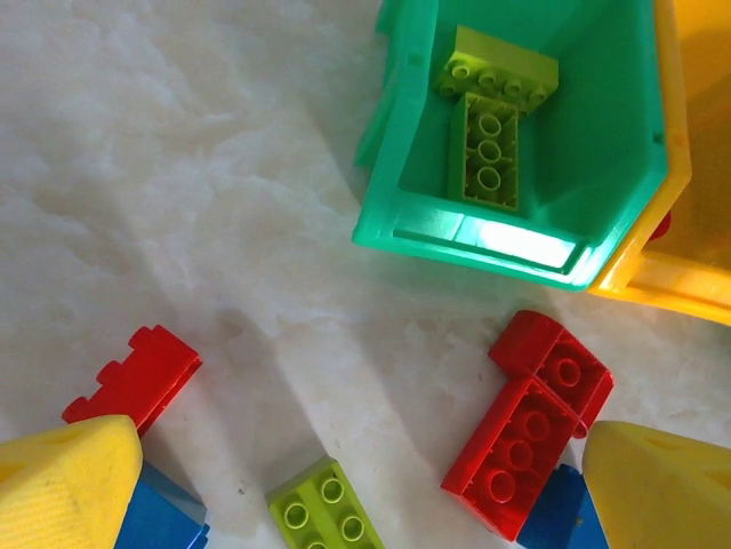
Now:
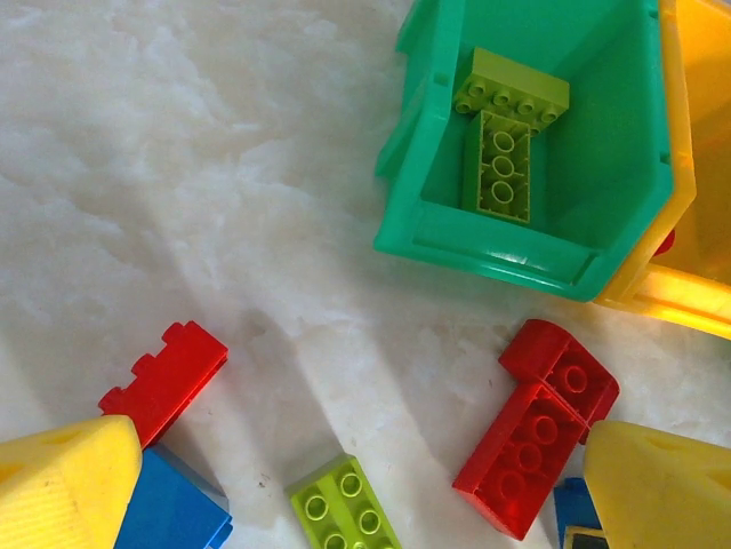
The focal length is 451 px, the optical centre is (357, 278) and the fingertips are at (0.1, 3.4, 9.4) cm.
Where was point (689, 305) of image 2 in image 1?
[686, 292]
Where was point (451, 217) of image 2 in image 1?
[434, 207]
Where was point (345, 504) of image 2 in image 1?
[327, 511]
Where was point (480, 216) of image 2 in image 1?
[465, 205]
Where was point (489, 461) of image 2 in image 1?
[478, 461]
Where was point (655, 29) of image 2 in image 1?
[647, 0]
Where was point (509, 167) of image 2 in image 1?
[496, 152]
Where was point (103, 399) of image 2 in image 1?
[66, 410]
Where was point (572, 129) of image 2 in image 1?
[562, 110]
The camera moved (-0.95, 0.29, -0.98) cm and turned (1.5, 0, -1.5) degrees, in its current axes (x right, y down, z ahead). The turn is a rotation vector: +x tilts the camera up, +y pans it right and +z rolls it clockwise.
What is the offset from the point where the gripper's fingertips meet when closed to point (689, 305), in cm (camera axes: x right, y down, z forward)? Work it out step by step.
Match in image 1: (686, 292)
Lens distortion: small
With the camera's turn undone = (686, 292) rotated by (-1.5, 0, 1.5) degrees = (686, 312)
Parallax in y = 312 − 305 = 7 px, too small to triangulate
Estimated depth ≈ 24.0 cm
Right of the camera ≈ 17.9 cm
Down from the camera ≈ 1.5 cm
From the fingertips = (right, down, depth) − fingertips = (17.9, 1.5, 24.0) − (0.1, 3.4, 9.4) = (17.8, -1.9, 14.6) cm
Between the fingers? no
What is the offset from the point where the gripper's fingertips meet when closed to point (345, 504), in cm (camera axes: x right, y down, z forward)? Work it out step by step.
Match in image 1: (327, 511)
Lens distortion: small
With the camera's turn undone = (327, 511) rotated by (-1.5, 0, 1.5) degrees = (320, 525)
Parallax in x = 320 − 345 = -25 px
Pixels from centre = 320 − 357 = -37 px
Depth = (focal length × move right − pixels from centre × move ahead) / parallax = (451 × (-0.95) − (-37) × (-0.98)) / (-25) = (-428.45 − 36.26) / (-25) = -464.71 / (-25) = 18.6 cm
Right of the camera = (x − centre x) × depth / focal length = (345 − 357) × 18.6 / 451 = -0.5 cm
Down from the camera = (y − centre y) × depth / focal length = (504 − 278) × 18.6 / 451 = 9.3 cm
From the fingertips = (right, down, depth) − fingertips = (-0.5, 9.3, 18.6) − (0.1, 3.4, 9.4) = (-0.6, 5.9, 9.2) cm
Between the fingers? no
